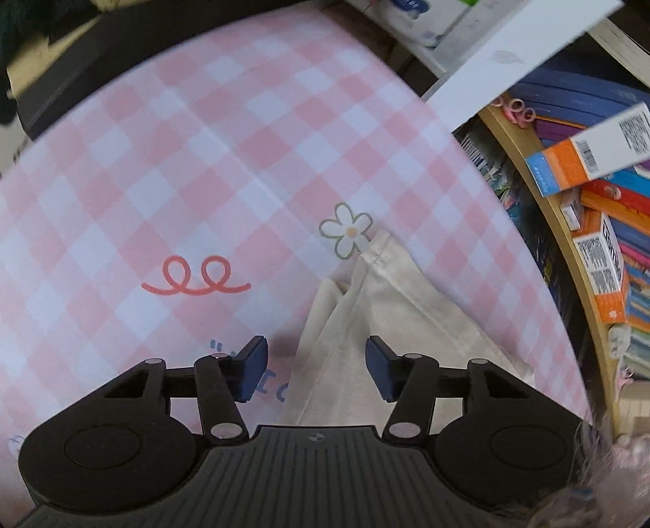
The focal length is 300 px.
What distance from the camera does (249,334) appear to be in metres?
0.168

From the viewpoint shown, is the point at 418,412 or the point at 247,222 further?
the point at 247,222

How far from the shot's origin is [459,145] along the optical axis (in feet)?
0.813

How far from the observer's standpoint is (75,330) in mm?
136

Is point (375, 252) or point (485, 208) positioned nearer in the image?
point (375, 252)

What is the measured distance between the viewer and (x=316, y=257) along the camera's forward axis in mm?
188

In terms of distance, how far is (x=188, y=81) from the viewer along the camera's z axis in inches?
7.07

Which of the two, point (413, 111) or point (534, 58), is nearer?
point (534, 58)

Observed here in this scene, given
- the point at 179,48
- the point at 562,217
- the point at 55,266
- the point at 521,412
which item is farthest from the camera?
the point at 562,217

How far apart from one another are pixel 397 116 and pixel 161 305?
0.230 m

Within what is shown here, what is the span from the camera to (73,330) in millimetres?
136

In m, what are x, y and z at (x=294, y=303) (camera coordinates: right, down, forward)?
(-0.013, 0.018, 0.179)

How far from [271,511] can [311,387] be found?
13.5 centimetres

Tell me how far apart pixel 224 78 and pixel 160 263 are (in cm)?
14.6

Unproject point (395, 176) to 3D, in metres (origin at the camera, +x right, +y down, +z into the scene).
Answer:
(0.059, -0.072, 0.217)

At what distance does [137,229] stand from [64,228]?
0.054m

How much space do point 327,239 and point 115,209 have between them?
136 millimetres

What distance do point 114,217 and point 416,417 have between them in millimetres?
184

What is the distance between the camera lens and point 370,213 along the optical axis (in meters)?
0.204

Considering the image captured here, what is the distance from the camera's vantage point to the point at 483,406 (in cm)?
6.0

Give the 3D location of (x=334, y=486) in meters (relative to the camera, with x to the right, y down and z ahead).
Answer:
(0.003, 0.037, 0.043)

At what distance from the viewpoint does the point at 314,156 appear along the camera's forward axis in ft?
0.652

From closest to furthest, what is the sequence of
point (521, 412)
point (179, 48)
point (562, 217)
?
point (521, 412) → point (179, 48) → point (562, 217)
